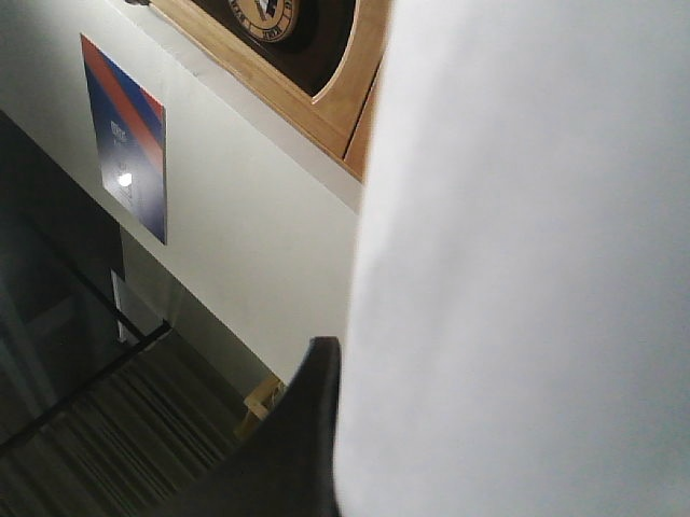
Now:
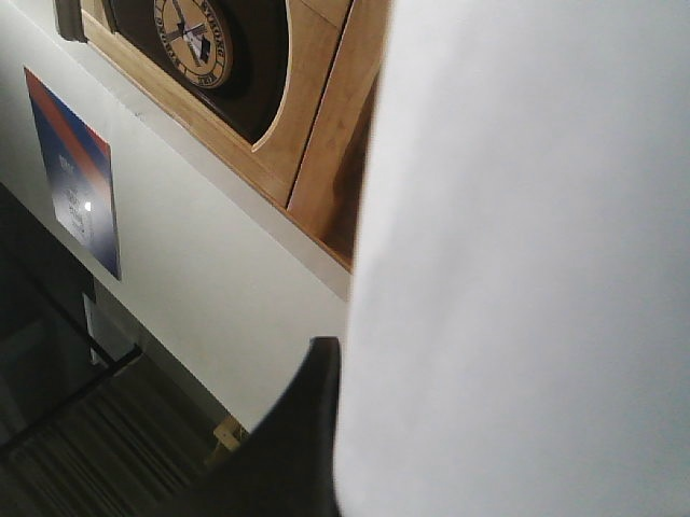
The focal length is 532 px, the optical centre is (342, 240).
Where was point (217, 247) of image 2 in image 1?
[270, 202]
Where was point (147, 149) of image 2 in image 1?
[203, 108]
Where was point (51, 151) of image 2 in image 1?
[102, 118]
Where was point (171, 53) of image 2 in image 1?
[237, 9]
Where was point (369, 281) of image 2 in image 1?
moved
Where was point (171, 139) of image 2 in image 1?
[229, 97]
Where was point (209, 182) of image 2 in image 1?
[266, 137]
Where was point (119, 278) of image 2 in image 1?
[165, 242]
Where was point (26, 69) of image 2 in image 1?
[82, 36]
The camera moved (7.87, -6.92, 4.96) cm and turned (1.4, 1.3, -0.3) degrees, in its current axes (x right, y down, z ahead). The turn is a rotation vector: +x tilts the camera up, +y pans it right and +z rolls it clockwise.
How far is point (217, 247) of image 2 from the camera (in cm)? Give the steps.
In image 1: (270, 202)
Lens distortion: small
With the camera's turn undone = (270, 202) rotated by (-1.4, -1.3, 0.3) degrees = (258, 215)
Parallax in x = 258 - 217 = 41 px
Pixels from centre = 258 - 342 = -84 px
Depth = (focal length * move right - pixels from centre * move ahead) / parallax = (532 * 7.87 - (-84) * 4.96) / 41 = (4186.84 - (-416.64)) / 41 = 4603.48 / 41 = 112.3 cm
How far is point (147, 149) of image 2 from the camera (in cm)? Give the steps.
In image 1: (203, 108)
Lens distortion: small
With the camera's turn undone = (203, 108) rotated by (-1.4, -1.3, 0.3) degrees = (192, 120)
Parallax in x = 192 - 147 = 45 px
Pixels from centre = 192 - 342 = -150 px
Depth = (focal length * move right - pixels from centre * move ahead) / parallax = (532 * 7.87 - (-150) * 4.96) / 45 = (4186.84 - (-744)) / 45 = 4930.84 / 45 = 109.6 cm
